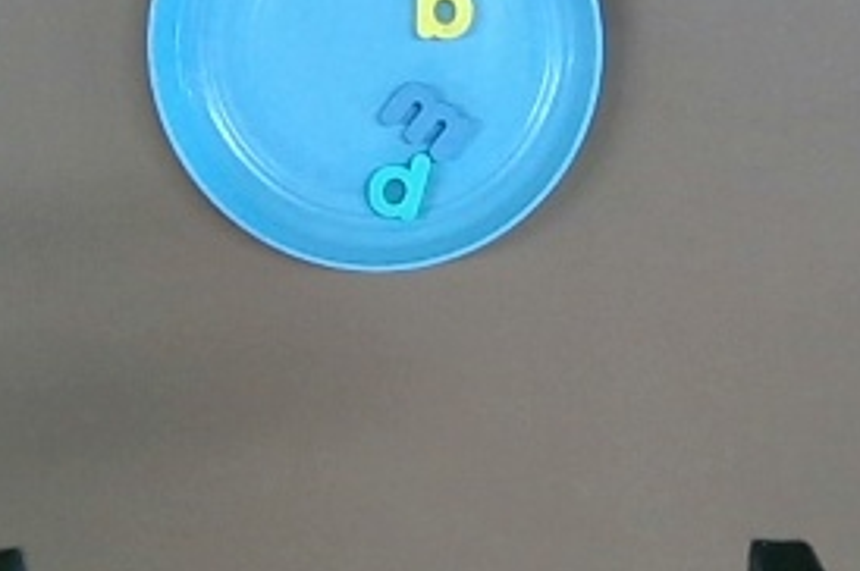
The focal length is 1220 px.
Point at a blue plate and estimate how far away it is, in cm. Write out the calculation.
Location: (368, 142)
Edge pixels: (149, 43), (601, 43)
Apparent size = 601 - 149 = 452 px
True size ≈ 19.6 cm
Depth = focal length * true size / apparent size = 1220 * 19.6 / 452 = 52.9 cm
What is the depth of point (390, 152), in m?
0.552
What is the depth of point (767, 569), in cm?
14.2
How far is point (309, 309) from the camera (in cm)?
56.6
